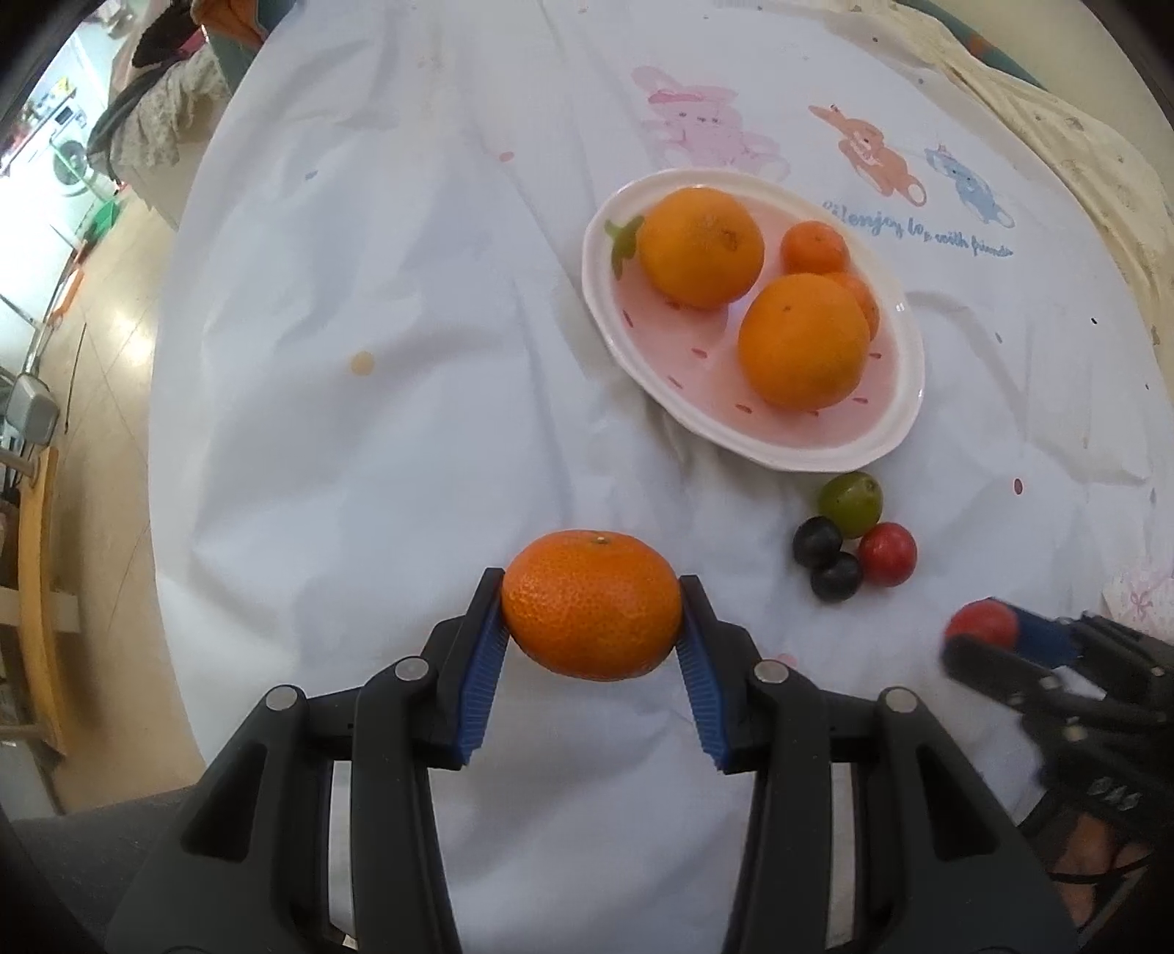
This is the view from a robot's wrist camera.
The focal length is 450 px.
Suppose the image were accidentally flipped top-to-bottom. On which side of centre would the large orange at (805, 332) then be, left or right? right
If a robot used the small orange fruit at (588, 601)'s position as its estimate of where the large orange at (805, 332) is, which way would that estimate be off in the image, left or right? left
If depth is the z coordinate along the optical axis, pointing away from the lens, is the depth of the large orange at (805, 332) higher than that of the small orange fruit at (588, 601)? yes
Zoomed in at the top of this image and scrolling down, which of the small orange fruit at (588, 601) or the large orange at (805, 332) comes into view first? the large orange
